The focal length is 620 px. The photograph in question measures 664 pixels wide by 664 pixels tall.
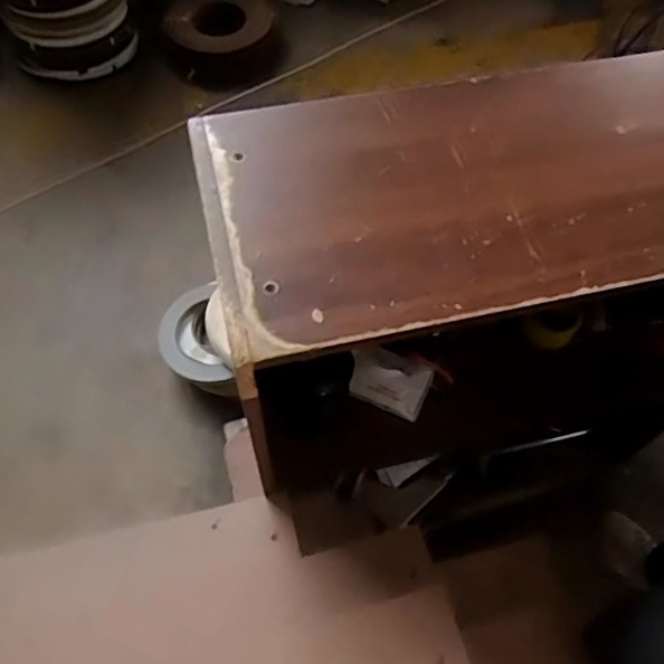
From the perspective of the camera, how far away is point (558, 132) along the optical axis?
0.755 meters

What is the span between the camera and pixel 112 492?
53.64 inches

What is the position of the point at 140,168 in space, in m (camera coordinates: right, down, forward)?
(-0.568, -0.485, 1.837)

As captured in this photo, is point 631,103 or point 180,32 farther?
point 180,32

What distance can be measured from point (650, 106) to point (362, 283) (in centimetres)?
46.3

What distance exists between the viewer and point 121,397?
4.886 feet

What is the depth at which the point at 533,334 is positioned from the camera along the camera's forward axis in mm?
1041

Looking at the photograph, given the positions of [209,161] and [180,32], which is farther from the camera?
[180,32]

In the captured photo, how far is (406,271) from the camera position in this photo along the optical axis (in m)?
0.648

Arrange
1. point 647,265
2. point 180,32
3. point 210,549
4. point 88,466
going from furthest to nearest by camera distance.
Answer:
point 180,32
point 88,466
point 210,549
point 647,265

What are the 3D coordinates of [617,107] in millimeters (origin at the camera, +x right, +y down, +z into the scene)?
(361, -283, 783)

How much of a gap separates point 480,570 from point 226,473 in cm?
76.5

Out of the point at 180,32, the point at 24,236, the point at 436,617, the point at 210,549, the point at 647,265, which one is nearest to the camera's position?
the point at 647,265

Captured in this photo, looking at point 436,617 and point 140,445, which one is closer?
point 436,617

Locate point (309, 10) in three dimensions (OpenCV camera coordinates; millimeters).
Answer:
(-82, -1156, 2231)

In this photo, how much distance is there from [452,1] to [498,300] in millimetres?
2344

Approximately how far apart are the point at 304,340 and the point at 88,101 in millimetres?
1919

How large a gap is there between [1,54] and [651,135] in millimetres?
2075

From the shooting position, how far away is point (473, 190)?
2.346ft

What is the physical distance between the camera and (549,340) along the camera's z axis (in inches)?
41.43

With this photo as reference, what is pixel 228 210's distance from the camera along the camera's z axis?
2.242ft

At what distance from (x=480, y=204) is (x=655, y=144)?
0.239 meters

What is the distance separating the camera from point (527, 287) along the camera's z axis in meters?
0.646
